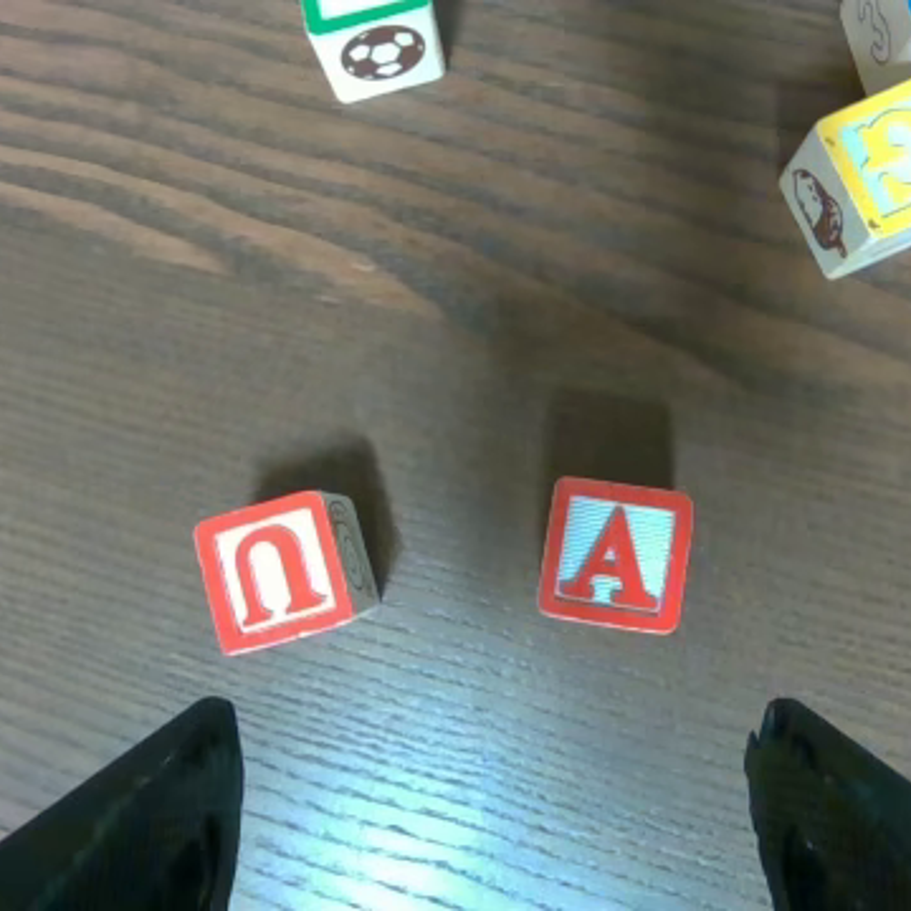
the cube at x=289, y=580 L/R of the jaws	left
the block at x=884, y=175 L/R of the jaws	right
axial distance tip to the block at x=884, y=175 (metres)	0.117
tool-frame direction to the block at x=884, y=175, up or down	up
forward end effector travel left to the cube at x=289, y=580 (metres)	0.078
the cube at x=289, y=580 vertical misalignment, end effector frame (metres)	down 0.031
